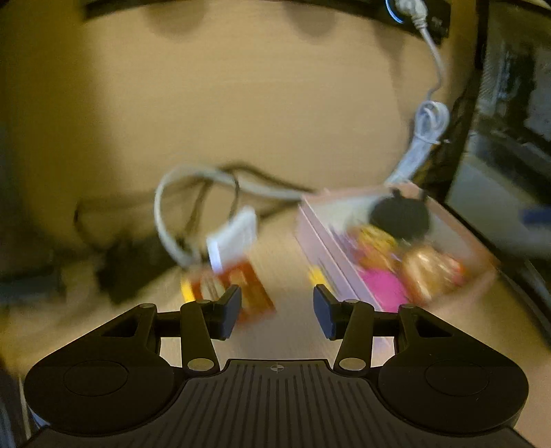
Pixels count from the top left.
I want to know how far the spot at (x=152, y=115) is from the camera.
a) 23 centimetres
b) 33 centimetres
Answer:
a) 23 centimetres
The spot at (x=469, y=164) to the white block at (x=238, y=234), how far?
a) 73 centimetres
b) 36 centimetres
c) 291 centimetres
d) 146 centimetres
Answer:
b) 36 centimetres
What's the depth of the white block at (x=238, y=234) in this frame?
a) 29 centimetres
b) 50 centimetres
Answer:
a) 29 centimetres
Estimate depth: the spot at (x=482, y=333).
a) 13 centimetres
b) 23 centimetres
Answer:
b) 23 centimetres
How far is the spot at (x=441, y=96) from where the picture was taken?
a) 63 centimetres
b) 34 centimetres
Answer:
b) 34 centimetres
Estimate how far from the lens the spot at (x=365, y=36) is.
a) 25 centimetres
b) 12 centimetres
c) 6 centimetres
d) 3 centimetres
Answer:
a) 25 centimetres
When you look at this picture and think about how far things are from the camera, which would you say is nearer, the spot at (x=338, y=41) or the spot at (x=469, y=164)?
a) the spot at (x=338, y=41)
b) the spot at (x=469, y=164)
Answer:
a) the spot at (x=338, y=41)
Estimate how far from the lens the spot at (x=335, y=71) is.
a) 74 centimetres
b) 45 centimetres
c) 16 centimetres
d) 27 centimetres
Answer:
d) 27 centimetres
